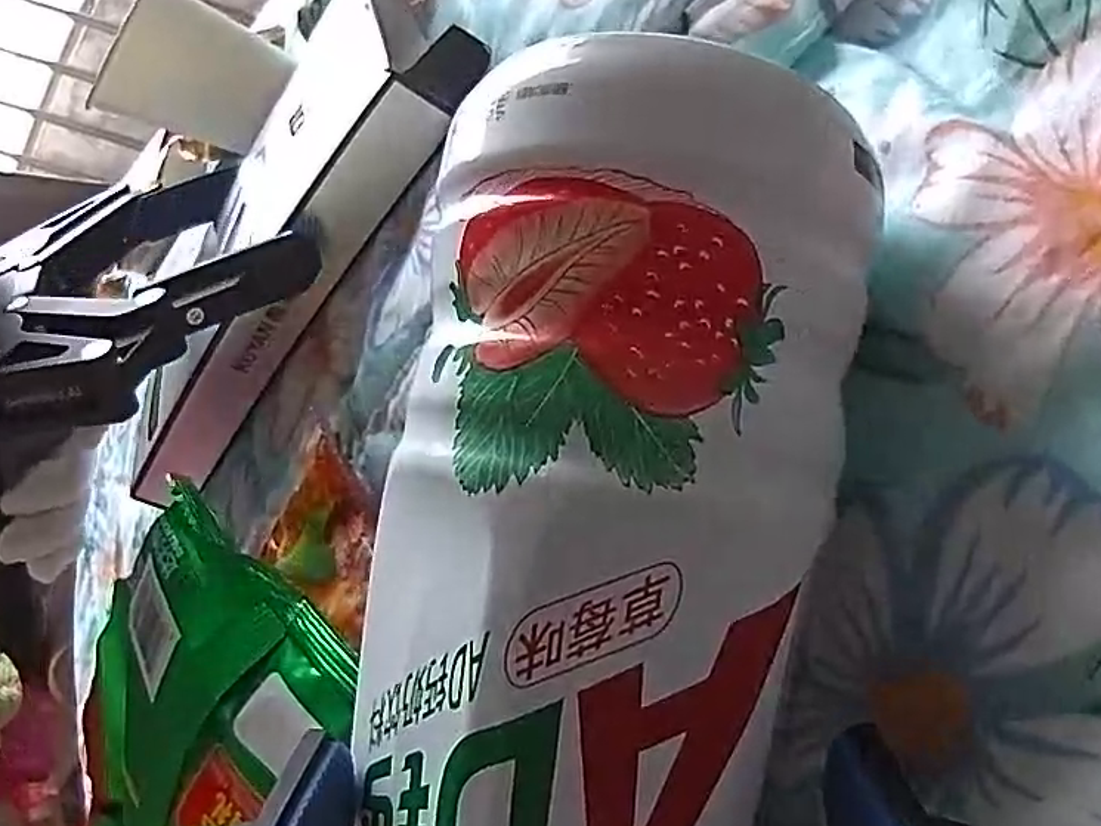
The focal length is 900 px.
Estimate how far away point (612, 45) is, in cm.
10.3
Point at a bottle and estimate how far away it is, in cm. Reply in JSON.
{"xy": [608, 501], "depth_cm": 10.1}
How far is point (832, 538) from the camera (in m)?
0.14
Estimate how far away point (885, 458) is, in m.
0.14
